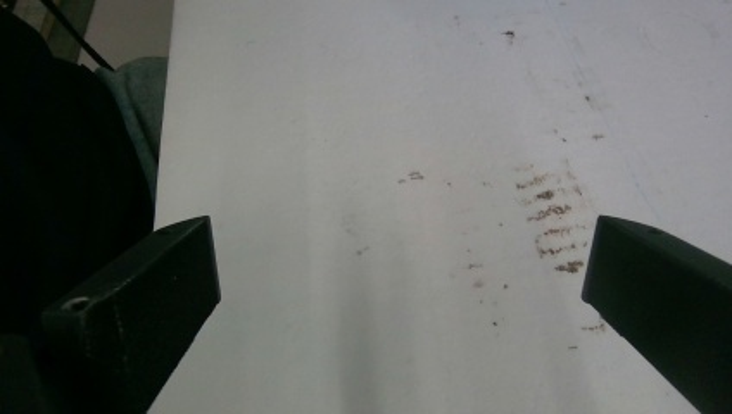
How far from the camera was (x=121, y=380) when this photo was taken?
0.06 metres

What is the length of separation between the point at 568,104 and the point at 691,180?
3.43 inches

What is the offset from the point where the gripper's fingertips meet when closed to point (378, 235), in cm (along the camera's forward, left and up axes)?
(10.8, 0.1, -1.0)

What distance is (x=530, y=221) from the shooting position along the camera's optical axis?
22.3 centimetres

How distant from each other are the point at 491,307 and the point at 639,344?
4.95 inches

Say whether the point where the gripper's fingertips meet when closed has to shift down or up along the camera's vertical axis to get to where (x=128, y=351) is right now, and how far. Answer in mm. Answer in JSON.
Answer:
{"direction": "down", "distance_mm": 18}

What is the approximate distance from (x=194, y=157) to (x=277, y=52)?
10.1 cm

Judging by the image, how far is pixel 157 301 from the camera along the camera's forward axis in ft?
0.23

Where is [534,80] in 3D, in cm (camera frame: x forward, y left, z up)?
(26.5, -12.0, 9.0)

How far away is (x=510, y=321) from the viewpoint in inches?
7.87

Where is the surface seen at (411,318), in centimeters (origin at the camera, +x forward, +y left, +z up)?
(20.1, -2.5, -6.0)

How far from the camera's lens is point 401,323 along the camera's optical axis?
0.20 m

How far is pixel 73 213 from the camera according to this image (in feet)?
0.91

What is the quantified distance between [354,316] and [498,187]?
0.12m

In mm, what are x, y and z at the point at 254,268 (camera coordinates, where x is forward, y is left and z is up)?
(212, 63, -35)

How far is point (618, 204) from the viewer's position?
0.23 meters

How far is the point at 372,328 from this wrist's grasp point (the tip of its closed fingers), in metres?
0.10

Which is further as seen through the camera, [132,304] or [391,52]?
[391,52]

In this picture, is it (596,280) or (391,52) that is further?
(391,52)

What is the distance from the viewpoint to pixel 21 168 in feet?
0.86

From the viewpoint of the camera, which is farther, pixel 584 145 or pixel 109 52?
pixel 109 52

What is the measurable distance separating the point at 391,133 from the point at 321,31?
0.10 m

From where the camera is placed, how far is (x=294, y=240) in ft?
0.72

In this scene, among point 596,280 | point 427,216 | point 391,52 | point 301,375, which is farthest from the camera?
point 391,52

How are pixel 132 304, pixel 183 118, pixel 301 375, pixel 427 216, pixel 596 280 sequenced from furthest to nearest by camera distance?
pixel 183 118, pixel 427 216, pixel 301 375, pixel 596 280, pixel 132 304

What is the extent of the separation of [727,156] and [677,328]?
0.25m

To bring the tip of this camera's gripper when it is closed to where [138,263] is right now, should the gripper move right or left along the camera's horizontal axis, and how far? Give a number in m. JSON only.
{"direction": "left", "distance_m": 0.051}
